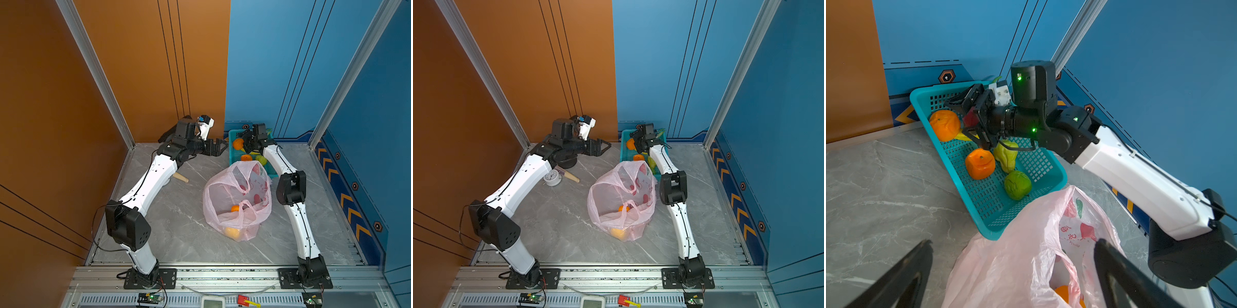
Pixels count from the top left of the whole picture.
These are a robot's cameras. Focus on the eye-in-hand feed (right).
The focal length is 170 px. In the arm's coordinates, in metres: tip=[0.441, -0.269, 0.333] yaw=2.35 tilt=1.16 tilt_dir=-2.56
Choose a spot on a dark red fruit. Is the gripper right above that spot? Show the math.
Dark red fruit: pixel (970, 119)
Spot straight below the gripper: (945, 281)
Gap right in the picture ~ -0.023 m (measured parallel to the ground, though from here the point appears right of the landing spot)
Gap up in the picture ~ 0.232 m
Picture right, in the arm's axes = (cos(yaw), sin(yaw)) = (cos(2.35), sin(2.35)) = (-0.703, 0.711)
Picture up, in the arm's axes = (-sin(yaw), cos(yaw)) = (-0.711, -0.703)
Move = gap right * picture right + gap up * picture up = -0.023 * (-0.703, 0.711) + 0.232 * (-0.711, -0.703) = (-0.149, -0.179) m
New position = tip + move = (0.441, -0.269) + (-0.149, -0.179) = (0.292, -0.448) m
Distance to move = sqrt((-0.149)**2 + (-0.179)**2) = 0.233 m
Lined up (within 0.02 m)? 0.233 >= 0.02, so no
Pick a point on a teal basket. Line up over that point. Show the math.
Teal basket: pixel (917, 94)
Spot straight below the gripper: (945, 281)
Gap right in the picture ~ -0.141 m
Gap up in the picture ~ 0.315 m
Picture right, in the arm's axes = (cos(yaw), sin(yaw)) = (cos(2.35), sin(2.35)) = (-0.703, 0.711)
Picture up, in the arm's axes = (-sin(yaw), cos(yaw)) = (-0.711, -0.703)
Move = gap right * picture right + gap up * picture up = -0.141 * (-0.703, 0.711) + 0.315 * (-0.711, -0.703) = (-0.125, -0.322) m
New position = tip + move = (0.441, -0.269) + (-0.125, -0.322) = (0.316, -0.591) m
Distance to move = sqrt((-0.125)**2 + (-0.322)**2) = 0.345 m
Already lined up (within 0.02 m)? 0.345 >= 0.02, so no
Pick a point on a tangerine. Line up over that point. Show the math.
Tangerine: pixel (944, 125)
Spot straight below the gripper: (945, 281)
Gap right in the picture ~ -0.072 m
Gap up in the picture ~ 0.285 m
Picture right, in the arm's axes = (cos(yaw), sin(yaw)) = (cos(2.35), sin(2.35)) = (-0.703, 0.711)
Picture up, in the arm's axes = (-sin(yaw), cos(yaw)) = (-0.711, -0.703)
Move = gap right * picture right + gap up * picture up = -0.072 * (-0.703, 0.711) + 0.285 * (-0.711, -0.703) = (-0.152, -0.252) m
New position = tip + move = (0.441, -0.269) + (-0.152, -0.252) = (0.289, -0.521) m
Distance to move = sqrt((-0.152)**2 + (-0.252)**2) = 0.294 m
Already lined up (within 0.02 m)? 0.294 >= 0.02, so no
